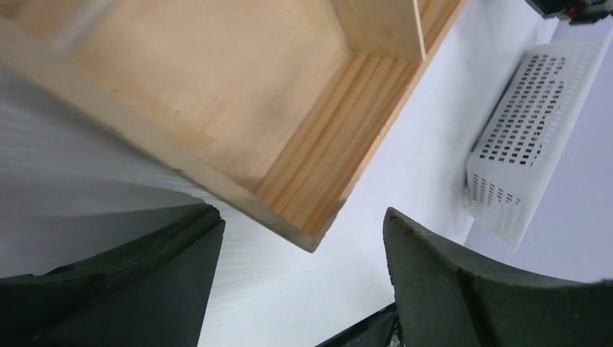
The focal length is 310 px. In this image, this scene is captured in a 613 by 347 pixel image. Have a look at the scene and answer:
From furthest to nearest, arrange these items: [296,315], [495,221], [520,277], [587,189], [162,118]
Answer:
[587,189], [495,221], [296,315], [162,118], [520,277]

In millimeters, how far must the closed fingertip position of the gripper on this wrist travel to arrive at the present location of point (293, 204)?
7

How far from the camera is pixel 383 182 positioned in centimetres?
29.1

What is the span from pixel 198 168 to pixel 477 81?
42.3 centimetres

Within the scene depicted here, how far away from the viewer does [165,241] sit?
97 mm

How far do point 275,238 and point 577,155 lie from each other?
2.608 feet

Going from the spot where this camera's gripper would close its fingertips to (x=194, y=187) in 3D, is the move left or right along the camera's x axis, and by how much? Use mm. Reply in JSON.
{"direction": "left", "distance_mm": 47}

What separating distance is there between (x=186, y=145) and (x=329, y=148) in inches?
2.76

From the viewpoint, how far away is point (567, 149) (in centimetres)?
70.2

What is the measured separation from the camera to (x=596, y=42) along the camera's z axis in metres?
0.488

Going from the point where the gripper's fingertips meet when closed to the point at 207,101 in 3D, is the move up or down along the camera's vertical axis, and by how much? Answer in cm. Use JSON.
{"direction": "up", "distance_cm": 4.8}

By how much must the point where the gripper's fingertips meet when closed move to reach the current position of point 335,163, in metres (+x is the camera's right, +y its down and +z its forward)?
(0.017, -0.024, 0.008)

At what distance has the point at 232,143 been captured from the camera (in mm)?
147

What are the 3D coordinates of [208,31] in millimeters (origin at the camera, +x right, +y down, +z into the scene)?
(-40, -56, 121)

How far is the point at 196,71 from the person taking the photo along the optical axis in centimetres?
12.2

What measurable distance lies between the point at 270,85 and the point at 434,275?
11.3 cm

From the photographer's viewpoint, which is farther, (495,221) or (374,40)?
(495,221)

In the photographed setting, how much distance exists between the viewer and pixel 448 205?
520mm

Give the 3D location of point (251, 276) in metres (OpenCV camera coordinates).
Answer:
(-0.037, 0.061, 0.192)

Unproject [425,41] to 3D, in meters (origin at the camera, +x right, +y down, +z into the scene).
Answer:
(0.061, -0.072, 0.165)

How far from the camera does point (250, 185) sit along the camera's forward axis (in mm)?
165

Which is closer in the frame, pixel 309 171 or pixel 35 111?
pixel 35 111

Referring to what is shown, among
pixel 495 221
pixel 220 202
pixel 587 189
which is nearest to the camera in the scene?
pixel 220 202

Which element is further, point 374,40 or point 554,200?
point 554,200

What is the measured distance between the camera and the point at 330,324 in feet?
1.030

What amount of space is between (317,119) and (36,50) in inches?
5.09

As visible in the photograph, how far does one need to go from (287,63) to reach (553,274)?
32.31 inches
